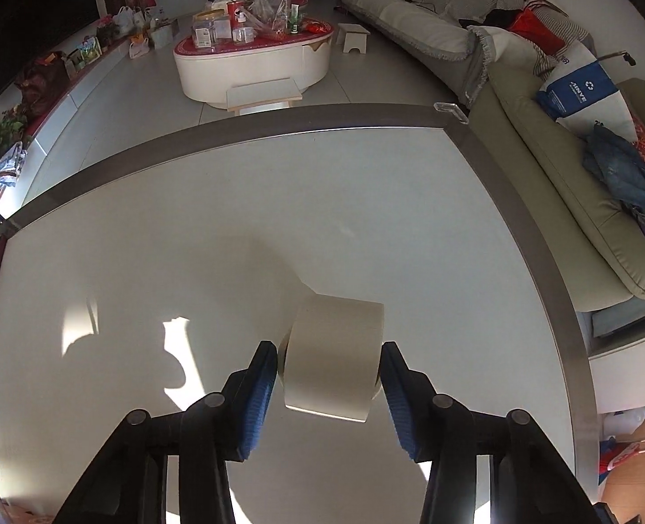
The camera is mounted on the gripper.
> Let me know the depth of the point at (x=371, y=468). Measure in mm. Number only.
123
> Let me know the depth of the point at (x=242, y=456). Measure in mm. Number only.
62
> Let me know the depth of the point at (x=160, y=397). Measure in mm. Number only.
126
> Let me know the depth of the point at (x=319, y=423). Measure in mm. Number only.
137
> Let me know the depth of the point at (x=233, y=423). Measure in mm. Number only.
68
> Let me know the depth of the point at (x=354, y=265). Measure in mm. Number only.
167
